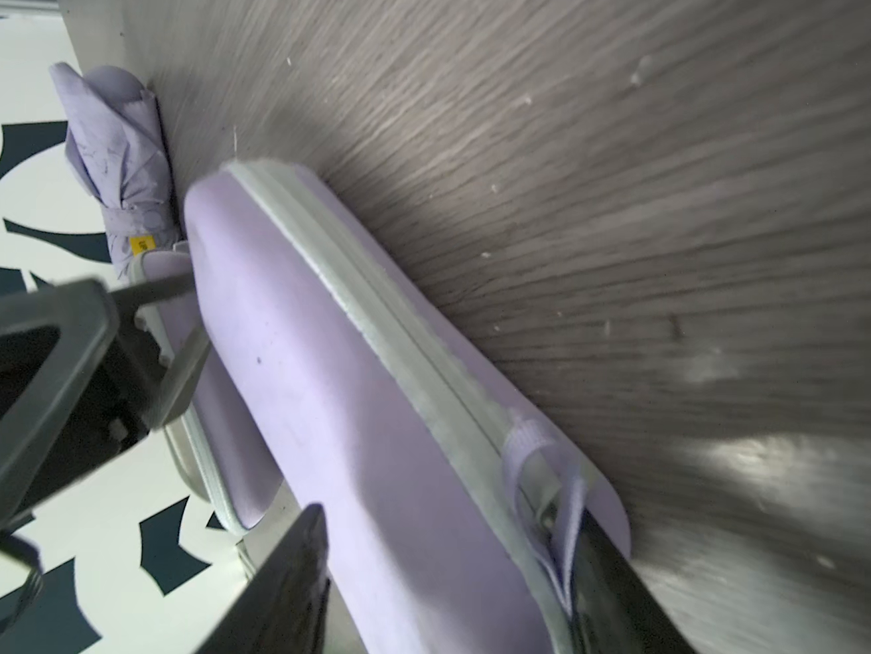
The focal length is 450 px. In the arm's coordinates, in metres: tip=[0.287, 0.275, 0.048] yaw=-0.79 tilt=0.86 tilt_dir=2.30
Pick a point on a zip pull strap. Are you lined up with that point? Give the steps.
Zip pull strap: at (562, 512)
Where the gripper would land if it went straight down: (462, 526)
Gap right in the image ≈ 0.017 m
Gap up in the image ≈ 0.011 m
Image right, in the arm's axes = (cos(yaw), sin(yaw)) = (cos(-0.79), sin(-0.79)) = (0.704, -0.710)
Image up, in the arm's axes = (-sin(yaw), cos(yaw)) = (0.710, 0.704)
Move = gap right * image right + gap up * image up = 0.017 * (0.704, -0.710) + 0.011 * (0.710, 0.704) = (0.020, -0.004) m
New position = tip + move = (0.287, 0.275) + (0.020, -0.004) = (0.307, 0.271) m
Length of the move = sqrt(0.020^2 + (-0.004)^2) = 0.02040 m
Lined up (within 0.02 m)? 0.02040 >= 0.02, so no
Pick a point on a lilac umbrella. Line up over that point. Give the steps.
Lilac umbrella: at (121, 159)
Where the gripper would land if it went straight down: (462, 526)
Gap right in the image ≈ -0.347 m
Gap up in the image ≈ 0.023 m
Image right, in the arm's axes = (cos(yaw), sin(yaw)) = (cos(-0.79), sin(-0.79)) = (0.704, -0.710)
Image up, in the arm's axes = (-sin(yaw), cos(yaw)) = (0.710, 0.704)
Move = gap right * image right + gap up * image up = -0.347 * (0.704, -0.710) + 0.023 * (0.710, 0.704) = (-0.228, 0.263) m
New position = tip + move = (0.287, 0.275) + (-0.228, 0.263) = (0.059, 0.538) m
Length of the move = sqrt((-0.228)^2 + 0.263^2) = 0.348 m
Already lined up (within 0.02 m)? 0.348 >= 0.02, so no
